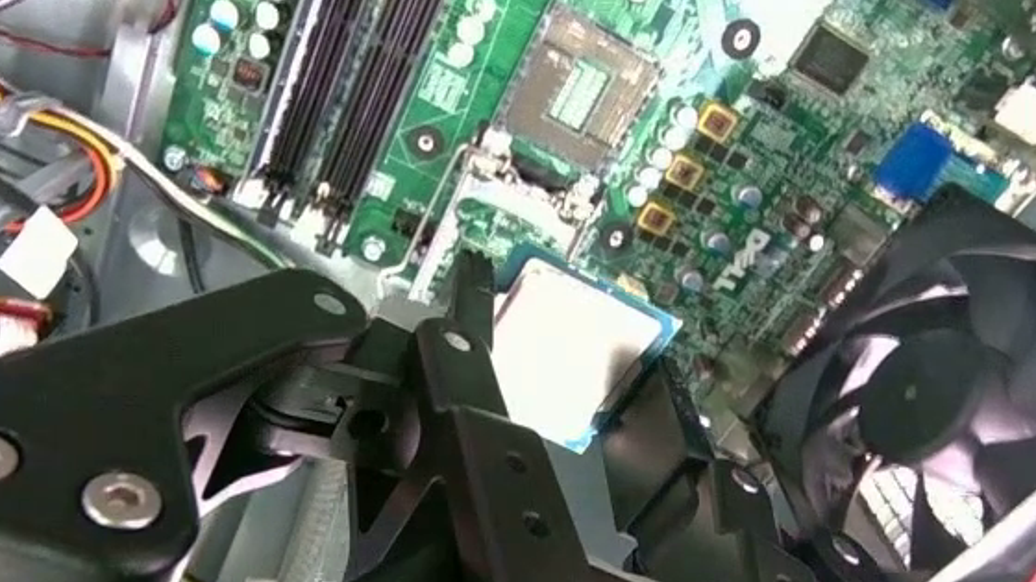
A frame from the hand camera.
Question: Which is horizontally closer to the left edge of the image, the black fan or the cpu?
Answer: the cpu

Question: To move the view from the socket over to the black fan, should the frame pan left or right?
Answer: right

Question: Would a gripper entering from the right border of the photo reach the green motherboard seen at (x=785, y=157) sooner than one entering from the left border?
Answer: yes

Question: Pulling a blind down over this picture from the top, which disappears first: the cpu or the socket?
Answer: the socket

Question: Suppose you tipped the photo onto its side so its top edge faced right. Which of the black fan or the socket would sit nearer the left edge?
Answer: the black fan

